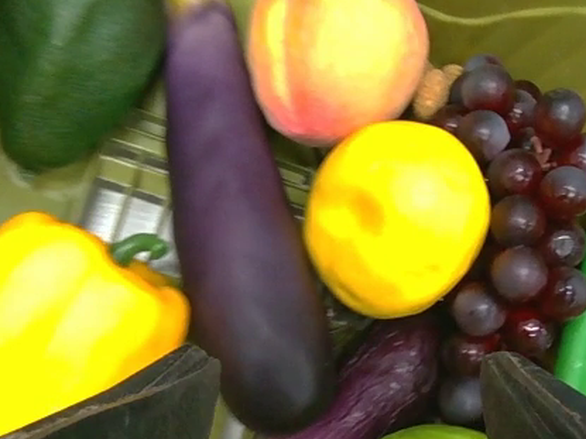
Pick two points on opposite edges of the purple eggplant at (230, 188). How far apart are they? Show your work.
Actual size ≈ 4.2 cm
Edge pixels: (172, 203), (279, 176)
Size in the image = √((279 - 172)² + (203 - 176)²) = 110 px
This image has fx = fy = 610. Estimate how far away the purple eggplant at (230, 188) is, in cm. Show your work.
Distance from the camera = focal length × actual size / size in the image = 610 × 4.2 / 110 = 23.3 cm
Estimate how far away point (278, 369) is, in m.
0.225
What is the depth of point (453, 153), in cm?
22.5
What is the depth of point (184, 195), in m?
0.222
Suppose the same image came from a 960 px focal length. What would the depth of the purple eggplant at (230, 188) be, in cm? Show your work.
Distance from the camera = focal length × actual size / size in the image = 960 × 4.2 / 110 = 36.7 cm
